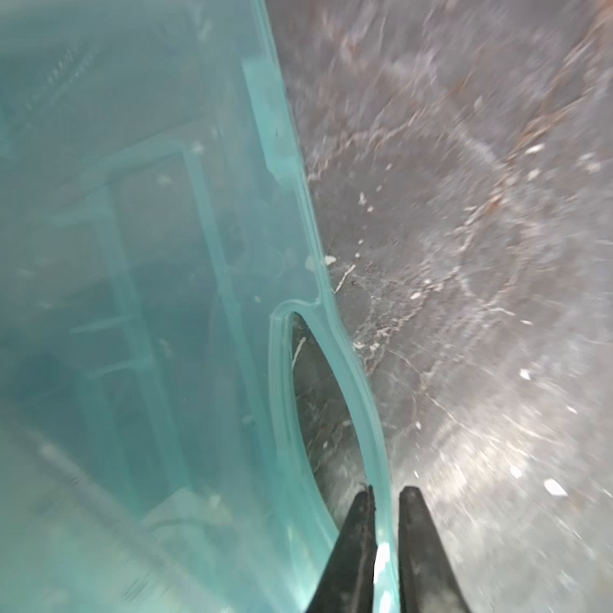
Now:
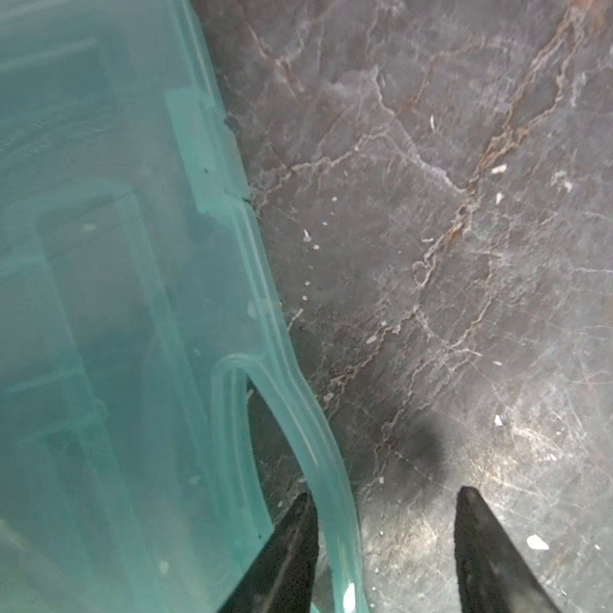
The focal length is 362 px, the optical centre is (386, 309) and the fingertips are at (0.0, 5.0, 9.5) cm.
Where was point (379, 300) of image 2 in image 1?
[424, 260]
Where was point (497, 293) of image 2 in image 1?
[528, 259]
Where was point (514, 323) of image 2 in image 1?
[542, 286]
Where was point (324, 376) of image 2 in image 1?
[371, 327]
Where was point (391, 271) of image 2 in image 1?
[436, 234]
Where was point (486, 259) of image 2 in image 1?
[519, 228]
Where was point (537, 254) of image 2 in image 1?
[564, 226]
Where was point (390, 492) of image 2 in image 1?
[425, 437]
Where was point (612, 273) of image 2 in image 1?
out of view
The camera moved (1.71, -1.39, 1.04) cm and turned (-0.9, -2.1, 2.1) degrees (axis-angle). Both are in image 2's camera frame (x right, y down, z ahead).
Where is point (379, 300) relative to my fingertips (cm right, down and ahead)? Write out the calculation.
Same point in image 1: (424, 260)
Lens distortion: small
Corrected for the turn = (424, 260) rotated by (0.9, 2.1, -2.1) degrees = (436, 252)
Parallax in x = 436 − 379 = 57 px
Pixels from centre = 436 − 386 = 50 px
Depth = (focal length × move right − pixels from centre × move ahead) / parallax = (362 × 1.71 − 50 × 1.04) / 57 = (619.02 − 52) / 57 = 567.02 / 57 = 9.9 cm
Right of the camera = (x − centre x) × depth / focal length = (379 − 386) × 9.9 / 362 = -0.2 cm
Down from the camera = (y − centre y) × depth / focal length = (300 − 309) × 9.9 / 362 = -0.2 cm
Offset = (right, down, depth) − fingertips = (-0.2, -0.2, 9.9) − (0.0, 5.0, 9.5) = (-0.2, -5.2, 0.4) cm
Between the fingers? no
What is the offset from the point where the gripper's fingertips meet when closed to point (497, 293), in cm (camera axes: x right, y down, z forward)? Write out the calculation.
Same point in image 1: (528, 259)
Lens distortion: small
Corrected for the turn = (528, 259) rotated by (0.9, 2.1, -2.1) degrees = (542, 247)
Parallax in y = 247 − 293 = -46 px
Pixels from centre = 247 − 309 = -62 px
Depth = (focal length × move down − pixels from centre × move ahead) / parallax = (362 × (-1.39) − (-62) × 1.04) / (-46) = (-503.18 − (-64.48)) / (-46) = -438.7 / (-46) = 9.5 cm
Right of the camera = (x − centre x) × depth / focal length = (497 − 386) × 9.5 / 362 = 2.9 cm
Down from the camera = (y − centre y) × depth / focal length = (293 − 309) × 9.5 / 362 = -0.4 cm
Offset = (right, down, depth) − fingertips = (2.9, -0.4, 9.5) − (0.0, 5.0, 9.5) = (2.9, -5.4, 0.0) cm
Between the fingers? no
